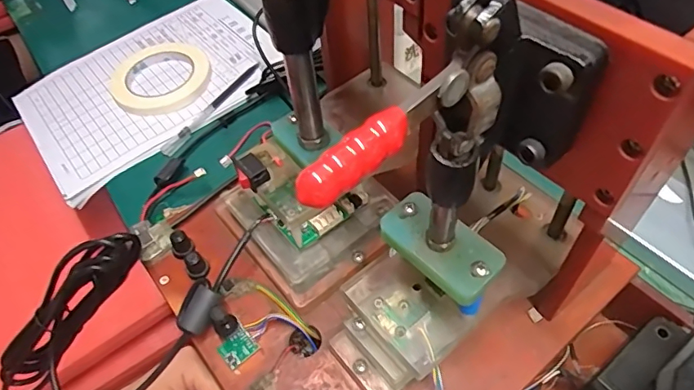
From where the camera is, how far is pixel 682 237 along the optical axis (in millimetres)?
398

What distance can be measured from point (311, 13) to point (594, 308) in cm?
24.5

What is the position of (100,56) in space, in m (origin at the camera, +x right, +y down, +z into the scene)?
(-0.307, -0.172, 0.617)

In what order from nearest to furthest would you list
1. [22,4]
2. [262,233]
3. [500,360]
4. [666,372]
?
[666,372]
[500,360]
[262,233]
[22,4]

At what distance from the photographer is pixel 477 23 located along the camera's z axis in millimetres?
145

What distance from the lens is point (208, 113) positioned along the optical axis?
0.537 metres

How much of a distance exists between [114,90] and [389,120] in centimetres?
49.6

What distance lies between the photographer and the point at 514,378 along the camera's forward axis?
0.954ft

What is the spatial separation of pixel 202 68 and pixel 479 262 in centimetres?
43.7

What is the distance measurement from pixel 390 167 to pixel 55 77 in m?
0.471

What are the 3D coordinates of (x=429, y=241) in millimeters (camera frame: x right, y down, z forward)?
(41, 23, 247)

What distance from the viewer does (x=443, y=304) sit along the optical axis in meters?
0.279

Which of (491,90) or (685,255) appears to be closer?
(491,90)

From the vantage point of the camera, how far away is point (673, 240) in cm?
39.7

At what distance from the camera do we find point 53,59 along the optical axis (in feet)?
2.105

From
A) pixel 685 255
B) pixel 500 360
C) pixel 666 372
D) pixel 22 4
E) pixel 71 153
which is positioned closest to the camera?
pixel 666 372

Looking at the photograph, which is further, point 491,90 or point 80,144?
point 80,144

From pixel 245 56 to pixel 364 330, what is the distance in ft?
1.333

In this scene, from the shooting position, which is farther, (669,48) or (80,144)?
(80,144)

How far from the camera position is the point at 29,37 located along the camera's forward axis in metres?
0.665

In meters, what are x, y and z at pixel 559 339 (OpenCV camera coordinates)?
(0.129, 0.088, 0.302)

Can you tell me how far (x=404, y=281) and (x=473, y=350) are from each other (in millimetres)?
64

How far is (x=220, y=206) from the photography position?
1.228 feet
